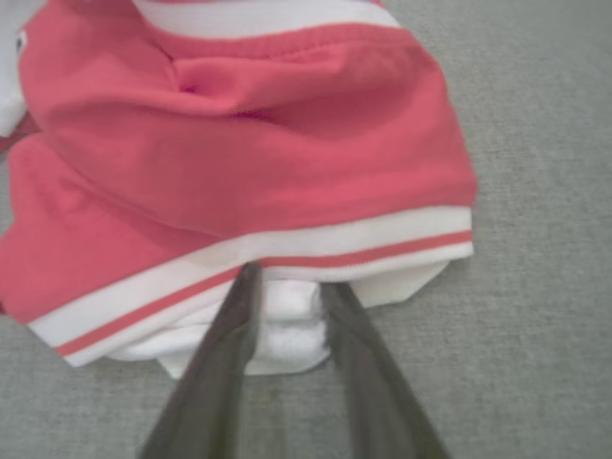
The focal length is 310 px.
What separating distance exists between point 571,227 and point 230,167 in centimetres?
11.1

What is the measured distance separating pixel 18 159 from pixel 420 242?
0.124 m

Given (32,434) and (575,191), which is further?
(575,191)

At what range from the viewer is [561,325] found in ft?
0.304

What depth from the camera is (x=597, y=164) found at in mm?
113

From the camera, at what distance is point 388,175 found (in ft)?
0.304

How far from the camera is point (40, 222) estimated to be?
8.5 cm

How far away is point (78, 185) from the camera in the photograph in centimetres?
8.7

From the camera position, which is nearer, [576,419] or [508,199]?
[576,419]

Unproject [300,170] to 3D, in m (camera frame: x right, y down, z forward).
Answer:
(-0.002, -0.016, 0.087)

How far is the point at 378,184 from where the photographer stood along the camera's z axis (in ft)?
0.301

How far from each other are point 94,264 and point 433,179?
10.2cm

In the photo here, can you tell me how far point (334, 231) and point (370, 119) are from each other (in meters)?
0.035

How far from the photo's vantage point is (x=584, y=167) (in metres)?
0.113

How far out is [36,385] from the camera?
9.2 cm

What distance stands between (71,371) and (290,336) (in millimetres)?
74

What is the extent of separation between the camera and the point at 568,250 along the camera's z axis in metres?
0.101

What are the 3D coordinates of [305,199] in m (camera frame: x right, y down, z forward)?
(0.000, -0.008, 0.089)

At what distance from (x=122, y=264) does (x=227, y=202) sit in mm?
35

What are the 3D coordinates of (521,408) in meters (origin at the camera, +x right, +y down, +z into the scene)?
(0.060, 0.050, 0.085)

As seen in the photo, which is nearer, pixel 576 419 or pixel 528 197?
pixel 576 419
